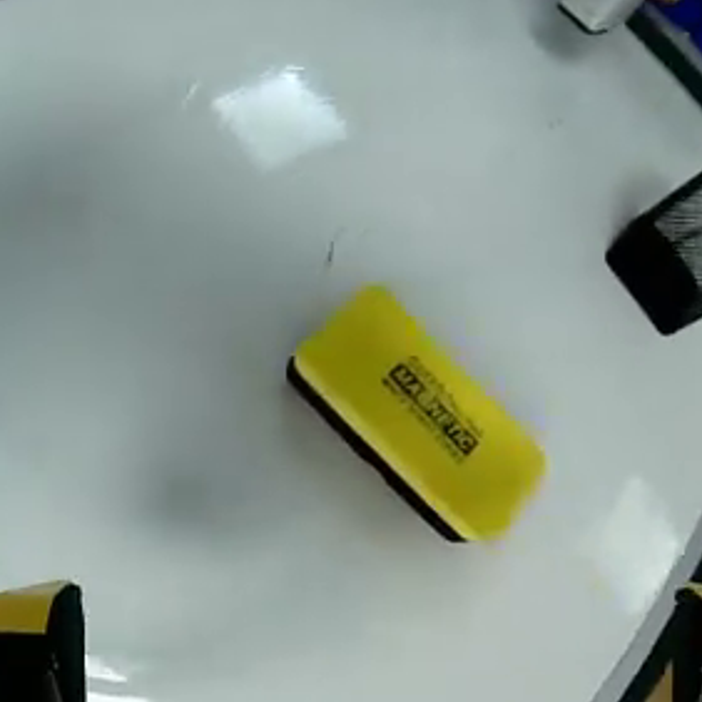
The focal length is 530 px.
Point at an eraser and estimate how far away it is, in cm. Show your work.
Position in the image: (416, 411)
Endpoints: (325, 322), (519, 515)
Apparent size = √((519 − 325)² + (515 − 322)²) = 274 px
Physical size ≈ 11.0 cm
Distance = focal length × physical size ÷ apparent size = 530 × 11.0 ÷ 274 = 21.3 cm
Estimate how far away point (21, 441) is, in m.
0.17
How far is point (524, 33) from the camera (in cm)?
38.2
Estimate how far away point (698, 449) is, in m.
0.29
